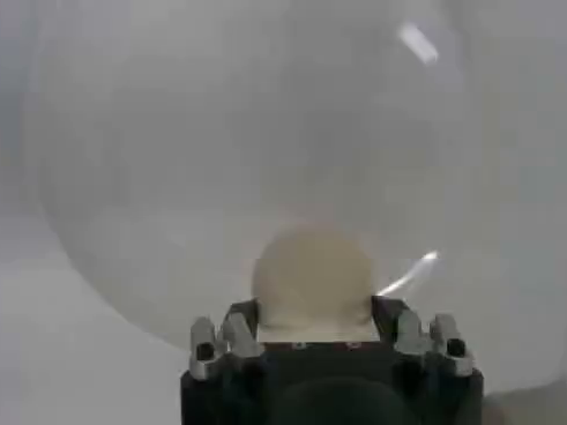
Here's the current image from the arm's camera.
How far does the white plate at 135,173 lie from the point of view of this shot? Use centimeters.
26.6 centimeters
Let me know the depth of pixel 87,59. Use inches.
9.5 inches
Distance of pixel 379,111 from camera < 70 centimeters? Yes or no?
Yes
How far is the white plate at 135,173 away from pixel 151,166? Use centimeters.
1.2 centimeters
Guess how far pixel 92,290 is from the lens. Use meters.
0.261 meters
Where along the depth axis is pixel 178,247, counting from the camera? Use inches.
11.0 inches
